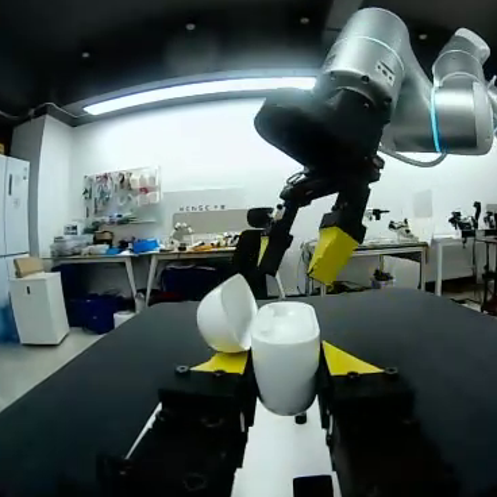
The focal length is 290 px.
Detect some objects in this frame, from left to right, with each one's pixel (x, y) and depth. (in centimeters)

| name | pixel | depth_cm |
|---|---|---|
| blue plastic bin | [139, 246] | 259.0 |
| black office chair | [247, 250] | 204.6 |

